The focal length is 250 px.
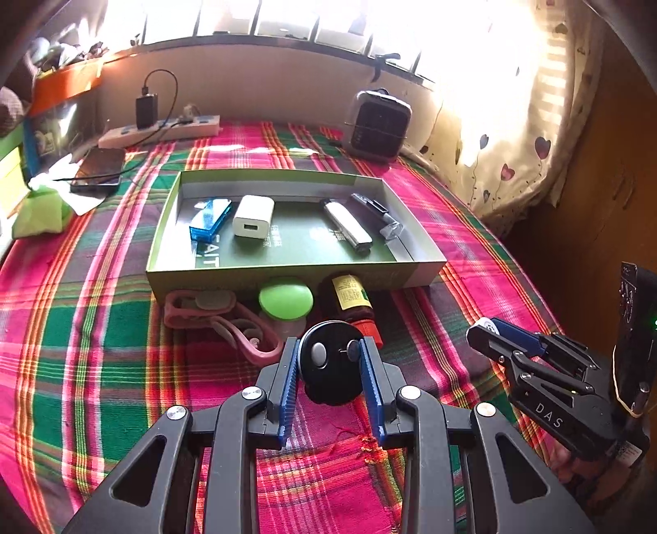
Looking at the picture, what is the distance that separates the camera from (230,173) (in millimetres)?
235

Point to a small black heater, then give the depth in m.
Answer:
(380, 123), 0.390 m

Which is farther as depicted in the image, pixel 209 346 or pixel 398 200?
pixel 398 200

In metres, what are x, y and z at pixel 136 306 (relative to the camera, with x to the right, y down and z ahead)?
(-0.141, 0.020, 0.146)

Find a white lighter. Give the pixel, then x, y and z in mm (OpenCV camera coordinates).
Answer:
(347, 225), at (20, -54, 249)

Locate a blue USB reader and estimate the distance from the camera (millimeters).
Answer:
[210,220], 199 millimeters

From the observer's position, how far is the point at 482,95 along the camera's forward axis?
1.483ft

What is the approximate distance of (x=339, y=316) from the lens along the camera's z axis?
16.1cm

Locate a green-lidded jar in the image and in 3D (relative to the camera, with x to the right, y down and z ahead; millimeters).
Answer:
(286, 303), at (-25, 14, 149)

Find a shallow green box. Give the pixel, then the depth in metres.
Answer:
[288, 273], 0.163 metres

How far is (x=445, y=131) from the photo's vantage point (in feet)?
1.823

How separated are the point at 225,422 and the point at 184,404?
0.083 m

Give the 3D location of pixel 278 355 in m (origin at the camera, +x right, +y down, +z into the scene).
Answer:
(-0.028, 0.044, 0.140)

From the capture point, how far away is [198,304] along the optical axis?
0.141 meters

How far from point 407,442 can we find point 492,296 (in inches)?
10.37

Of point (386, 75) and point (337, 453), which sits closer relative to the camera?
point (337, 453)

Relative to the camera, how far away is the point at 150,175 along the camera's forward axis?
251 mm

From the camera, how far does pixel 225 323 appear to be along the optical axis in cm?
14.4

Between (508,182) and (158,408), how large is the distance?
788mm

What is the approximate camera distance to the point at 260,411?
0.072 metres

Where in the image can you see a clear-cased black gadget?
[376, 214]

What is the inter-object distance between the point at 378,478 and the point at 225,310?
5.52 inches

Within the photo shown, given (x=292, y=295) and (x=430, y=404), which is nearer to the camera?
(x=430, y=404)
